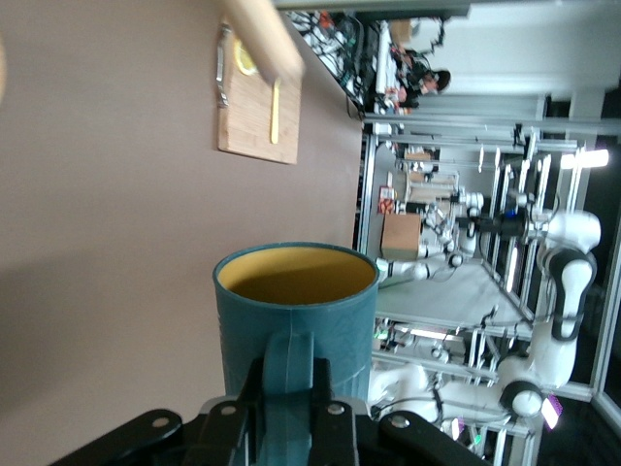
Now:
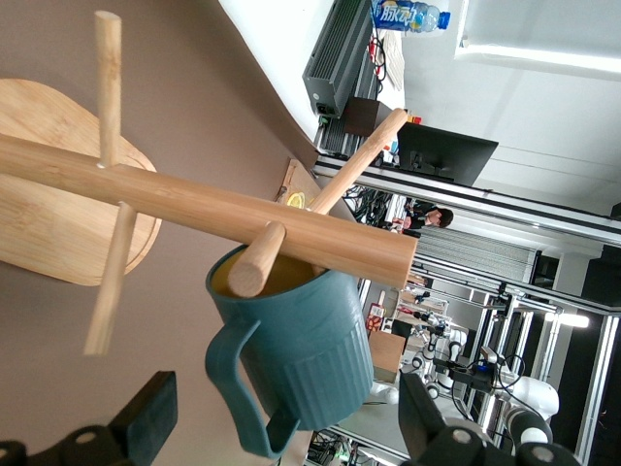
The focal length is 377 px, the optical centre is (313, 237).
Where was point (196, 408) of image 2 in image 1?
[192, 318]
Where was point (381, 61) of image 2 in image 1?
out of view
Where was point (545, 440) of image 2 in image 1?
[589, 273]
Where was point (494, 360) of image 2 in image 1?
[523, 203]
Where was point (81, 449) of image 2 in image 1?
on the gripper
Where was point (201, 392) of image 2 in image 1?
[192, 300]
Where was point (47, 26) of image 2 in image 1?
out of view
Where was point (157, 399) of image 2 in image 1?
on the gripper
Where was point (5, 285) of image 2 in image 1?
out of view
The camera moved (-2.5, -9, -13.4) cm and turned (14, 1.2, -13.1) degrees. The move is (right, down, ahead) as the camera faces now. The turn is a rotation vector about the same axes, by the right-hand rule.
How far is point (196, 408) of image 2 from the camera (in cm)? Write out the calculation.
Match in image 1: (192, 318)
Lens distortion: small
Corrected for the turn = (192, 318) rotated by (-14, -1.2, 13.1) degrees = (146, 388)
Parallax in x = 146 - 196 = -50 px
Pixels from centre = 146 - 313 = -167 px
Depth = (focal length · move right - pixels from centre · move ahead) / parallax = (377 · (-2.5) - (-167) · (-13.4)) / (-50) = (-942.5 - 2237.8) / (-50) = -3180.3 / (-50) = 63.6 cm
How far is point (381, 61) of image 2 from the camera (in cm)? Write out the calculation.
Match in image 1: out of view, so can't triangulate
Depth by eye ≈ 106.1 cm
